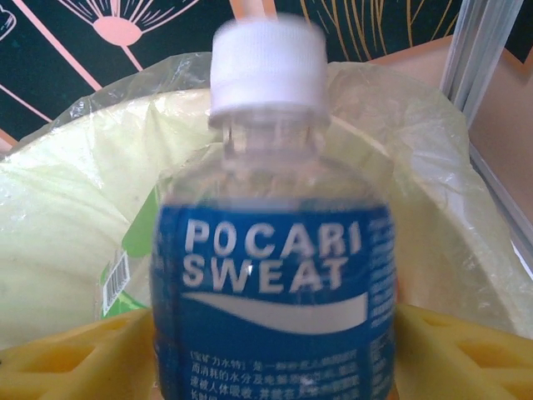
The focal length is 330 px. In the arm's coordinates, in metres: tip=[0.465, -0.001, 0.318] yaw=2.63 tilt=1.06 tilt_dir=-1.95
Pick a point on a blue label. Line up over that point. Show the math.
Blue label: at (271, 283)
Where the gripper would land: (273, 325)
Offset right in the picture: about 0.007 m
Offset up in the picture: about -0.001 m
Picture right, in the arm's axes = (cos(yaw), sin(yaw)) = (cos(2.63), sin(2.63)) = (-0.872, 0.490)
Picture up, in the arm's axes = (-sin(yaw), cos(yaw)) = (-0.490, -0.872)
Move = offset right * picture right + offset up * picture up = 0.007 * (-0.872, 0.490) + (-0.001) * (-0.490, -0.872) = (-0.006, 0.004) m
Target = tip + move = (0.465, -0.001) + (-0.006, 0.004) = (0.459, 0.003) m
Length of the move = sqrt((-0.006)^2 + 0.004^2) = 0.007 m
Lined up before moving (within 0.02 m)? 0.007 < 0.02, so yes
